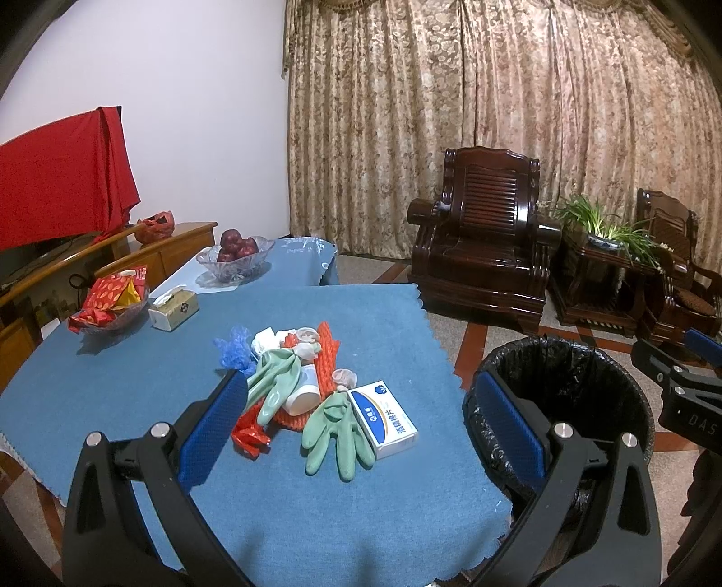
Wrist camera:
(1) Range to the spot at pixel [587, 333]?
Solution: 1.26 m
(2) What depth would a depth sensor at the camera report for the spot at pixel [517, 187]?
Solution: 1.59 m
(3) What's the z-distance of the spot at pixel [478, 146] from the camera?
Solution: 1.70 m
(4) The spot at pixel [488, 209] vs the spot at pixel [493, 421], which is nearer the lens?
Solution: the spot at pixel [493, 421]
(5) From the camera's point of view, is the spot at pixel [298, 187] more than 1.1 m away? Reply YES or NO.
Solution: YES
